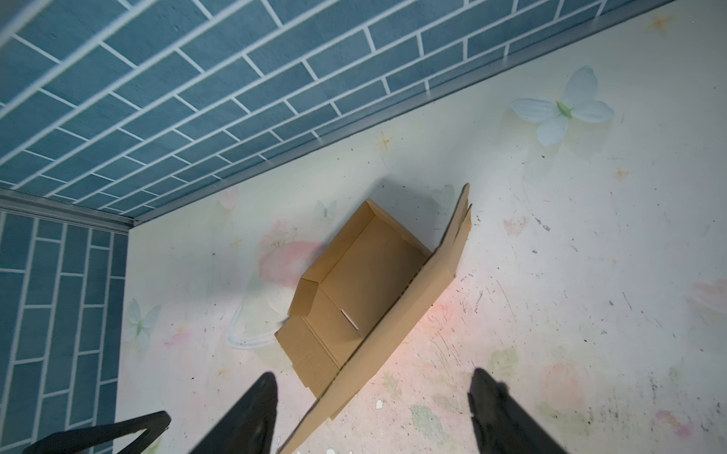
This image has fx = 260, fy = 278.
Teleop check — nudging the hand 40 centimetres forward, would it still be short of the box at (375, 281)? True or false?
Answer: false
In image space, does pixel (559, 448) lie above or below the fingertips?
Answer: below
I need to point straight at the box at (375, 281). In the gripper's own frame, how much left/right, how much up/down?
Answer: right: 1.0 centimetres, down: 14.6 centimetres
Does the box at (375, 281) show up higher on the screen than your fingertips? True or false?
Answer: true
